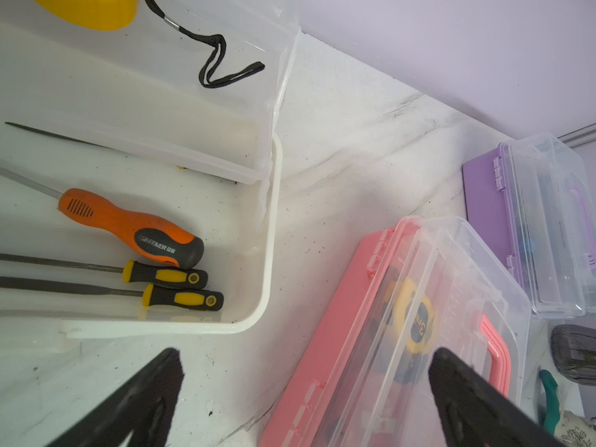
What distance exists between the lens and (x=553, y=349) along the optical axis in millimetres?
490

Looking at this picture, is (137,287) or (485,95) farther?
(485,95)

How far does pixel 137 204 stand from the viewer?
226 mm

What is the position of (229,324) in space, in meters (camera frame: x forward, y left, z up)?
(0.172, 0.046, -0.063)

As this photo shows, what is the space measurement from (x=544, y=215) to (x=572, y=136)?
0.431m

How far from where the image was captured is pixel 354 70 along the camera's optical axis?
15.06 inches

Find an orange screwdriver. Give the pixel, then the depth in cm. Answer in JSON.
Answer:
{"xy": [131, 224], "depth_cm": 19.6}

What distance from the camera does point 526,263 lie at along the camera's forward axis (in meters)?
0.362

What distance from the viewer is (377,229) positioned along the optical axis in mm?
342

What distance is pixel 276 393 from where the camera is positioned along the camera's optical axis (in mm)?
247

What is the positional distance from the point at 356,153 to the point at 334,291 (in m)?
0.183

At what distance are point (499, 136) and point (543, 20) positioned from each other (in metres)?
0.259

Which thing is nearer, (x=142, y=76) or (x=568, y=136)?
(x=142, y=76)

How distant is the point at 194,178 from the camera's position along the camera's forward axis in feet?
0.822

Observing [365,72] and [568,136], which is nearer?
[365,72]

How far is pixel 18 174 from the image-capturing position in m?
0.197

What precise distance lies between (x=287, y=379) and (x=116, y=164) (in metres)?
0.245

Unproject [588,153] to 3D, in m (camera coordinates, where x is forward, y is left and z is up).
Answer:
(0.574, -0.714, 0.161)
